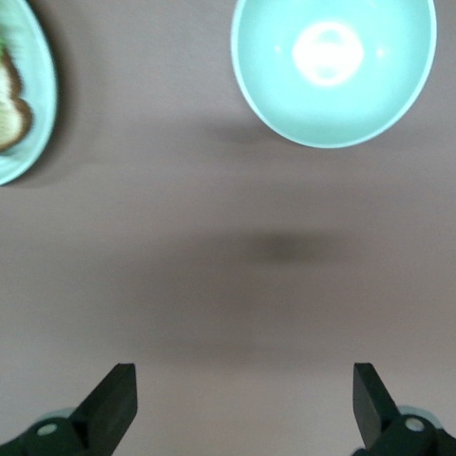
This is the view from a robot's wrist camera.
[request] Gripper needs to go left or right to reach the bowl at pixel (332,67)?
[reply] Aligning the TCP with the bowl requires a shift to the right.
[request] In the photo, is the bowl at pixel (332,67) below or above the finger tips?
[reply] The bowl at pixel (332,67) appears above the finger tips in the photo.
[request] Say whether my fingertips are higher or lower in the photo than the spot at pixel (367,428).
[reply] The fingertips are higher in the photo.
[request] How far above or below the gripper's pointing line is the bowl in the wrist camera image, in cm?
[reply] Viewed through the wrist-mounted camera, the bowl is displaced vertically from the gripper's boresight by 18.0 centimetres up.
